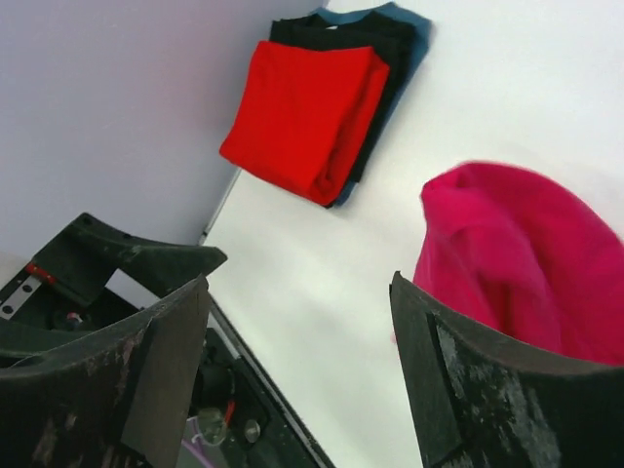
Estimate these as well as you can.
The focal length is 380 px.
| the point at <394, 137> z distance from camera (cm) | 48.5 |
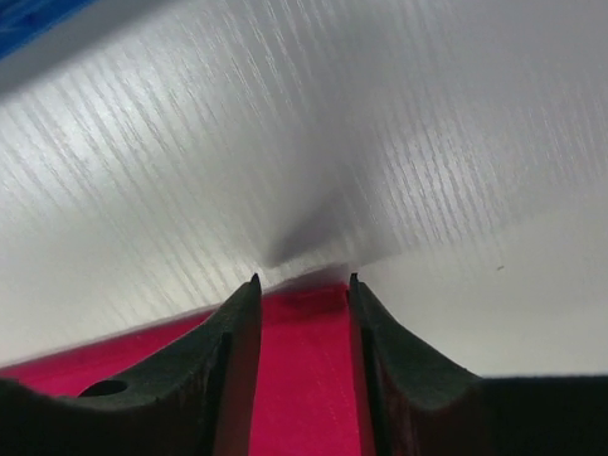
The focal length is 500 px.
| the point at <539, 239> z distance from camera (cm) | 15.6 |
